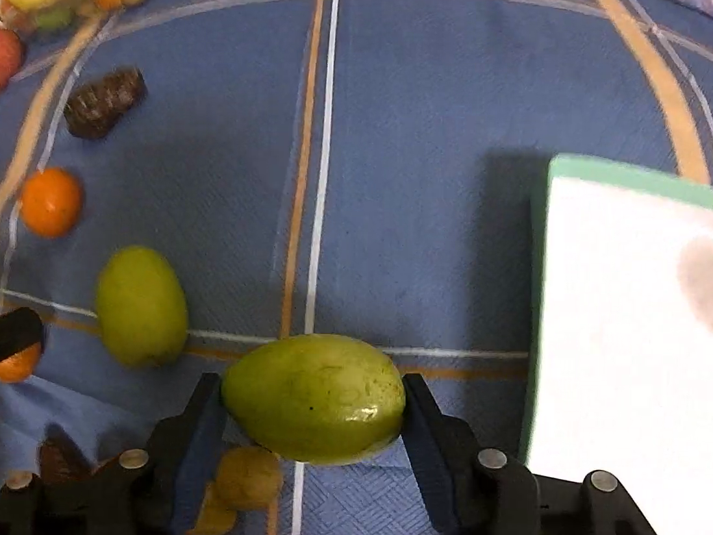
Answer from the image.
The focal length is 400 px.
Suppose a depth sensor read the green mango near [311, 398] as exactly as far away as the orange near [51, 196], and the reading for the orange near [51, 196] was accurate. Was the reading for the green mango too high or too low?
too high
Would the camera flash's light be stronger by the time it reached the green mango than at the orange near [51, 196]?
yes
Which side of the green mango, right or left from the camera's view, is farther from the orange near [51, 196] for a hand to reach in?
right
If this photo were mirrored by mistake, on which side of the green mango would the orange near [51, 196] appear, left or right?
right
